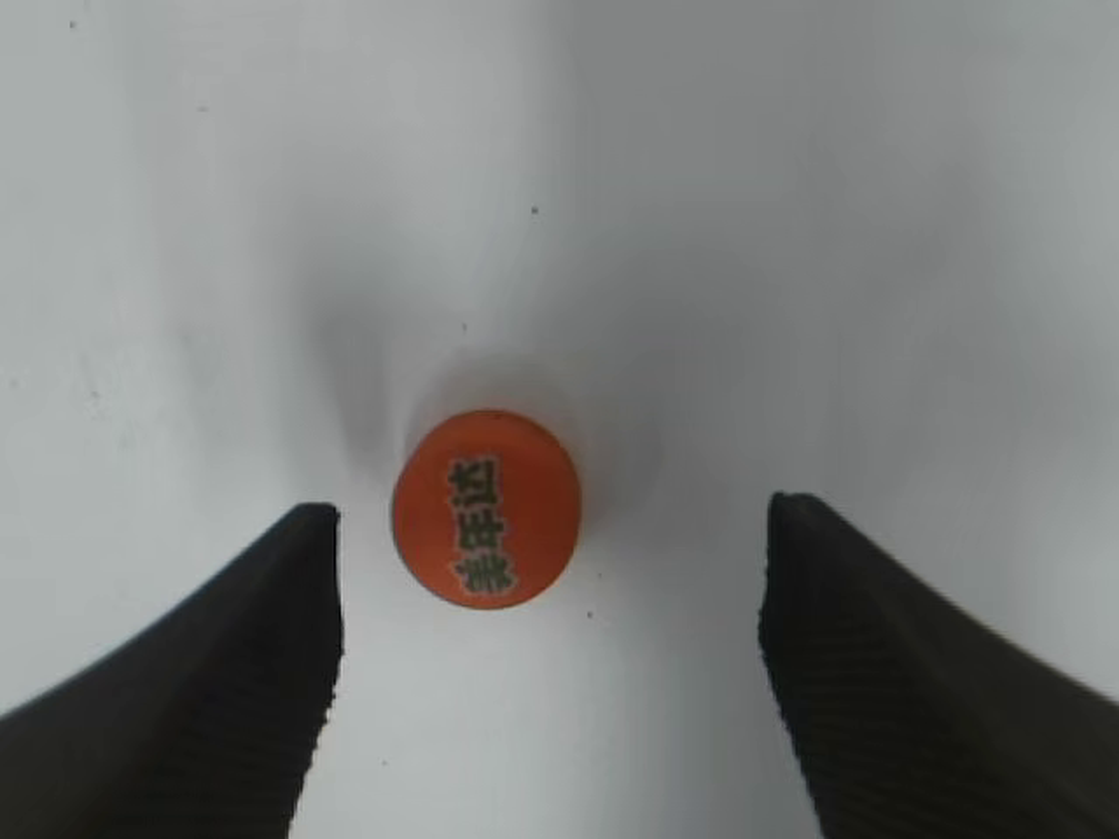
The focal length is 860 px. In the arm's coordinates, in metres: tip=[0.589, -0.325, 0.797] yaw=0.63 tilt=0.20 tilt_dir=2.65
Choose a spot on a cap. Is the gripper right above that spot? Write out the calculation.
Cap: pixel (486, 507)
Spot straight below the gripper: (556, 560)
Error right in the image ≈ -0.009 m
Error up in the image ≈ 0.008 m
Image right, in the arm's axes = (cos(yaw), sin(yaw)) = (cos(0.63), sin(0.63)) = (0.808, 0.589)
Image up, in the arm's axes = (-sin(yaw), cos(yaw)) = (-0.589, 0.808)
Move = error right × image right + error up × image up = -0.009 × (0.808, 0.589) + 0.008 × (-0.589, 0.808) = (-0.012, 0.001) m
Goal = tip + move = (0.589, -0.325) + (-0.012, 0.001) = (0.577, -0.324) m
Distance to move = √((-0.012)² + 0.001²) = 0.012 m
Lined up (within 0.02 m)? 0.012 < 0.02, so yes
